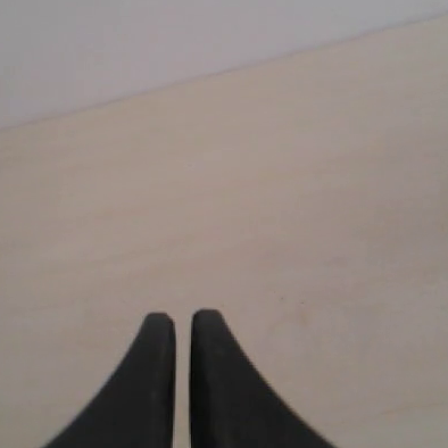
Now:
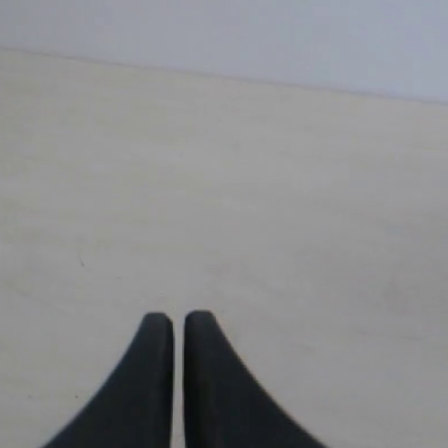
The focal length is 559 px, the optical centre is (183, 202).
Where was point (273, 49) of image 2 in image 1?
[255, 29]
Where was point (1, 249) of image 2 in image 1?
[62, 314]
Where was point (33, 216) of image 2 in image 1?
[82, 273]
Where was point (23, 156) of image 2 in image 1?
[57, 220]
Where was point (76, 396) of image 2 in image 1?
hidden
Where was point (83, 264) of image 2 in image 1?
[139, 301]
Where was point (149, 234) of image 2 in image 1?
[191, 251]
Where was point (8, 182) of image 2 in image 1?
[51, 249]
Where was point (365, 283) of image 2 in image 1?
[416, 222]
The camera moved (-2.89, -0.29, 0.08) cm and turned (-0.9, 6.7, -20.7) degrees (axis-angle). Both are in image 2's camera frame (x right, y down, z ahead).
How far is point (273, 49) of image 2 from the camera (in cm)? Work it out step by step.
In image 1: (255, 29)
Lens distortion: small
Without the rotation = (255, 29) rotated by (0.9, -6.7, 20.7) degrees = (248, 47)
Shift in x = 248 - 273 = -25 px
Pixels from centre = 248 - 183 = 65 px
Depth = (focal length × move right - pixels from centre × move ahead) / shift = (559 × (-2.89) - 65 × 0.08) / (-25) = (-1615.51 - 5.2) / (-25) = -1620.71 / (-25) = 64.8 cm
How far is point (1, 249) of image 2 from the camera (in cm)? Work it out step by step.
In image 1: (62, 314)
Lens distortion: small
Without the rotation = (62, 314) rotated by (0.9, -6.7, 20.7) degrees = (-39, 245)
Shift in x = -39 - 1 = -40 px
Pixels from centre = -39 - 183 = -222 px
Depth = (focal length × move right - pixels from centre × move ahead) / shift = (559 × (-2.89) - (-222) × 0.08) / (-40) = (-1615.51 - (-17.76)) / (-40) = -1597.75 / (-40) = 39.9 cm
